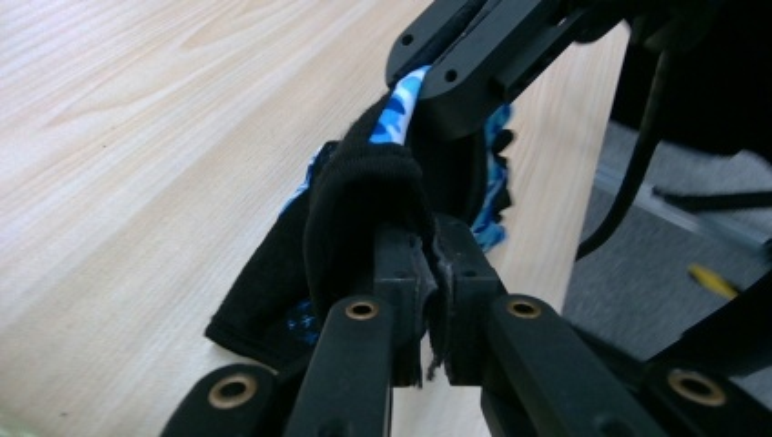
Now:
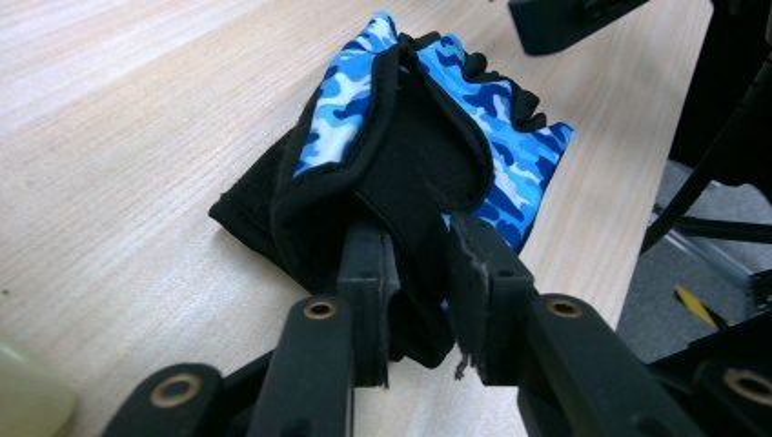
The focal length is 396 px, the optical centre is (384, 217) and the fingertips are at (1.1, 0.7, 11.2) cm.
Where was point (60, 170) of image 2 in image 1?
[90, 310]
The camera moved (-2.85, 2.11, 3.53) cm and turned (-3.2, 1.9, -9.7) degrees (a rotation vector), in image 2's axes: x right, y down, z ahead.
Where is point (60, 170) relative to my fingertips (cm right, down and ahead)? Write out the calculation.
Same point in image 1: (90, 310)
Lens distortion: small
Corrected for the turn = (90, 310) rotated by (3.2, -1.9, 9.7) degrees = (62, 237)
Disparity in y = 237 − 170 = 67 px
Pixels from centre = 237 − 217 = 20 px
Depth = (focal length × move down − pixels from centre × move ahead) / disparity = (396 × 2.11 − 20 × 3.53) / 67 = (835.56 − 70.6) / 67 = 764.96 / 67 = 11.4 cm
Right of the camera = (x − centre x) × depth / focal length = (60 − 384) × 11.4 / 396 = -9.3 cm
Down from the camera = (y − centre y) × depth / focal length = (170 − 217) × 11.4 / 396 = -1.4 cm
Offset = (right, down, depth) − fingertips = (-9.3, -1.4, 11.4) − (1.1, 0.7, 11.2) = (-10.4, -2.1, 0.2) cm
If I closed now, would that point be between the fingertips? no
